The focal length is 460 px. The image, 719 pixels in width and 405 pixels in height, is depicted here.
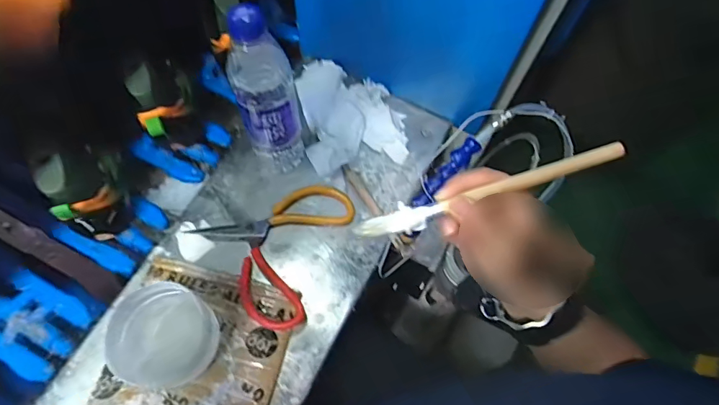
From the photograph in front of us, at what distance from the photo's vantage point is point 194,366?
1.469 ft

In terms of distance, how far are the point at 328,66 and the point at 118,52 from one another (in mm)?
274

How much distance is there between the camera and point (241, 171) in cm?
60.4

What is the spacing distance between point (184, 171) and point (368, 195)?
10.36 inches

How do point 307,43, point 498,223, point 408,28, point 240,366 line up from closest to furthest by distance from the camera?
point 498,223 → point 240,366 → point 408,28 → point 307,43

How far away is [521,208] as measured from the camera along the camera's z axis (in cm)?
32.2

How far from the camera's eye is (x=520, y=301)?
1.242 ft

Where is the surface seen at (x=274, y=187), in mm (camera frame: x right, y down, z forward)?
(-110, -19, 599)

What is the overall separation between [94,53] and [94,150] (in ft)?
0.370

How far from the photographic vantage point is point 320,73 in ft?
2.219

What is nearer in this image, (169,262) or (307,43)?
(169,262)

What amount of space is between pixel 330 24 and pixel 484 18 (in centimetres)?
22.4

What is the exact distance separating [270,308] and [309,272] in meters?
0.061

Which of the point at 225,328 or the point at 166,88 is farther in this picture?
the point at 166,88

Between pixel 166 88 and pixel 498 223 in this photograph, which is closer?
pixel 498 223

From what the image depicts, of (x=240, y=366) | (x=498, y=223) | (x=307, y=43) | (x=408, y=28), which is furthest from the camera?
(x=307, y=43)

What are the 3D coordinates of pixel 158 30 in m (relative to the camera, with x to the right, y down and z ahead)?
(-0.247, -0.212, 0.571)

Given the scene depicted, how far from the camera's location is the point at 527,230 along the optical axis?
0.323 meters

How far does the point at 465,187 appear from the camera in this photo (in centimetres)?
32.7

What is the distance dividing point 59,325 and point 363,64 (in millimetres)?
508

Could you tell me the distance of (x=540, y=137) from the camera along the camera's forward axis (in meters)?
0.637

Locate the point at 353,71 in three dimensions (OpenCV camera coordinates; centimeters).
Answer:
(-0.9, -18.9, 67.0)

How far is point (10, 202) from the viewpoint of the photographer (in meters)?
0.615
